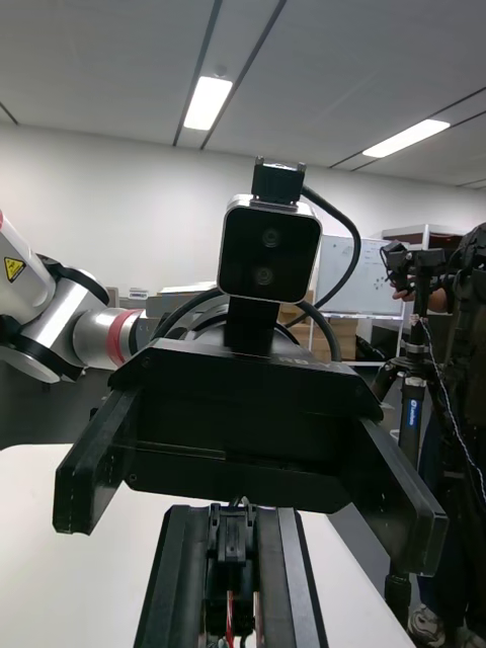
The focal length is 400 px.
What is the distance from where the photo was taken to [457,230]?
17.514ft

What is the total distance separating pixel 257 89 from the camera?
350.6 centimetres

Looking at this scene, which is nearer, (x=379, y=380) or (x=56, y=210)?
(x=379, y=380)

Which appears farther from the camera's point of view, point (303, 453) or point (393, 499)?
point (303, 453)

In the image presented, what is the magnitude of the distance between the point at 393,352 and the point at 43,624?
16.268ft

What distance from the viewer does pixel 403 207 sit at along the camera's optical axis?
557.9 centimetres

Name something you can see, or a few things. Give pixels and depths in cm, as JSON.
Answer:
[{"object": "small black plug", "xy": [236, 533], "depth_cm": 8.4}]

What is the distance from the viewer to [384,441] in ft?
0.48

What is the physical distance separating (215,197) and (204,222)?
1.119 ft

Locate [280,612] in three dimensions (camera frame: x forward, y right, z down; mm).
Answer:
(69, 8, 50)

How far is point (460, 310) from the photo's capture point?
2.658 ft

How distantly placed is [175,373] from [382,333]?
5.36 metres

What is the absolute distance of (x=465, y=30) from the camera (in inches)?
103.87

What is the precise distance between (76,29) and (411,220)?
460.7 cm

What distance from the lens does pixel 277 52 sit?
296.4 cm

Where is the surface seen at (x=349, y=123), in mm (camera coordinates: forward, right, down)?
(4035, 1148, -2066)

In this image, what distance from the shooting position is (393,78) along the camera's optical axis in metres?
3.22

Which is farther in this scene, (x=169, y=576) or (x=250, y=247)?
(x=250, y=247)
